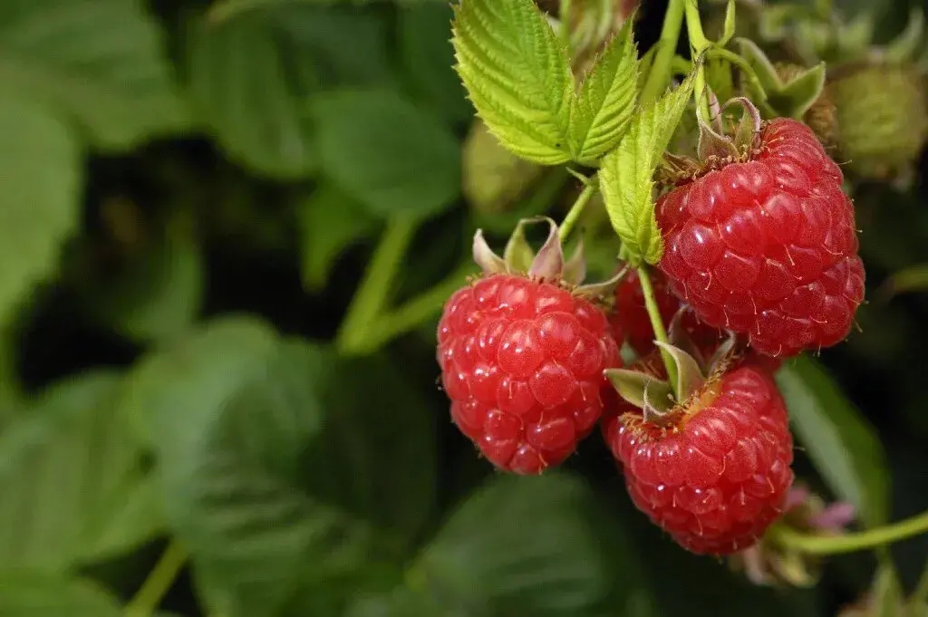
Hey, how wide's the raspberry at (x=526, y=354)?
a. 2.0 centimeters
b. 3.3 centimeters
a. 2.0 centimeters
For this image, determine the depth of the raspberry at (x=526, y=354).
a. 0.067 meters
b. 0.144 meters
b. 0.144 meters
